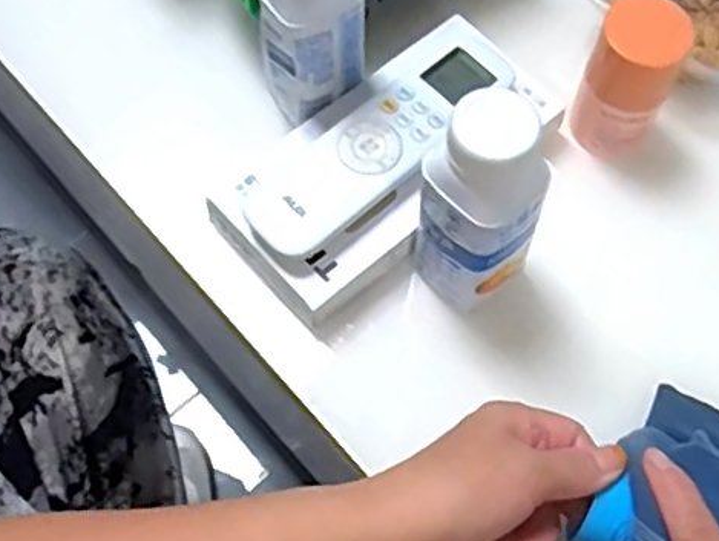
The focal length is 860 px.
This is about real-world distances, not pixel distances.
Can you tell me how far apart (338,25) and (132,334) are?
0.236m

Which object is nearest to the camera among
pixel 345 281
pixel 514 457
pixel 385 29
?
pixel 514 457

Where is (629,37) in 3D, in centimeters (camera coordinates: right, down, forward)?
(14.2, -12.2, 44.4)

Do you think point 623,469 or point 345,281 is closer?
point 623,469

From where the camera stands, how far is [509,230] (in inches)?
15.31

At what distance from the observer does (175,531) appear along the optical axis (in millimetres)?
325

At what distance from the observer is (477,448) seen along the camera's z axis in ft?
1.163

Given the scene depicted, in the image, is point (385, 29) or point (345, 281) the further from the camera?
point (385, 29)

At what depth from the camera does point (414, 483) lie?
1.130 feet

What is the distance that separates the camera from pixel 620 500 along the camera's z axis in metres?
0.372

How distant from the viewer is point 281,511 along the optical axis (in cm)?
32.8

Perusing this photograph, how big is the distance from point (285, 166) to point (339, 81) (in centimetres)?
5.8

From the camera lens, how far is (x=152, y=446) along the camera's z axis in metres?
0.561

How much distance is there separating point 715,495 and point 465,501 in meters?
0.121

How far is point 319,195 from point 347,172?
0.019m

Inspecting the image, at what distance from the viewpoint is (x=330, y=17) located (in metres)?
0.429

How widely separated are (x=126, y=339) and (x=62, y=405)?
8.2cm

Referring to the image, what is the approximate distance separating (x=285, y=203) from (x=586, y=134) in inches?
7.23

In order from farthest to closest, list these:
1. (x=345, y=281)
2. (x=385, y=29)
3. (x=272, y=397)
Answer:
1. (x=272, y=397)
2. (x=385, y=29)
3. (x=345, y=281)

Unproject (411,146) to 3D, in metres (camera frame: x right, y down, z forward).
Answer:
(0.028, -0.066, 0.456)

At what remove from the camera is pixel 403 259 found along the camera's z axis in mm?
475

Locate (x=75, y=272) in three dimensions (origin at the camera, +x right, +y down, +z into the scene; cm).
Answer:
(-16.2, 0.1, 49.7)
